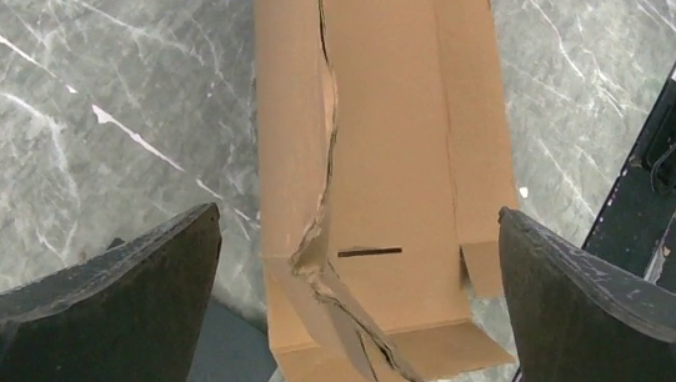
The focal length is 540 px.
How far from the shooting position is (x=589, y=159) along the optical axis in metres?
0.52

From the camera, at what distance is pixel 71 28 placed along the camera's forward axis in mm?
502

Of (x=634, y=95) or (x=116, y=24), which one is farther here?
(x=634, y=95)

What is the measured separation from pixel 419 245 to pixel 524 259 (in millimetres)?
342

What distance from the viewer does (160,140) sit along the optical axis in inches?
18.97

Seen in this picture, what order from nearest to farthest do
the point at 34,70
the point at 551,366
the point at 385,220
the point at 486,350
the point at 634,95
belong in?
1. the point at 551,366
2. the point at 486,350
3. the point at 385,220
4. the point at 34,70
5. the point at 634,95

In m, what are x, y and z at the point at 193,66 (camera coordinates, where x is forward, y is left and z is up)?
(0.503, 0.133, 0.115)

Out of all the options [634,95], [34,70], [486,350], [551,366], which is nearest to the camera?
[551,366]

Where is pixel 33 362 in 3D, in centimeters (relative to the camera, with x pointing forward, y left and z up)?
(7.4, 3.9, -2.2)

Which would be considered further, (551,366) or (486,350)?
(486,350)

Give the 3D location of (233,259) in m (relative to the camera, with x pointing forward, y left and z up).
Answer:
(0.460, 0.086, -0.056)

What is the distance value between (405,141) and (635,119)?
26.2 cm

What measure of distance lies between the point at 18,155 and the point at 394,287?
1.085 feet

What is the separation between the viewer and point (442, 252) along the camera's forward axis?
1.523 feet

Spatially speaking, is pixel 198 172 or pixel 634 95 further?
pixel 634 95

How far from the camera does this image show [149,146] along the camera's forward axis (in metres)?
0.48

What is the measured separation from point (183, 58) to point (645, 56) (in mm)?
488

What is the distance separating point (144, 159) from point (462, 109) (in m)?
0.29

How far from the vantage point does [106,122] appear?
1.578ft

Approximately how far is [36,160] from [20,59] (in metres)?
0.10

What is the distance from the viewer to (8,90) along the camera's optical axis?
0.48 m

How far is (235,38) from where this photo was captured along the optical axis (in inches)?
20.31

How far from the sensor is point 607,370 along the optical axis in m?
0.08
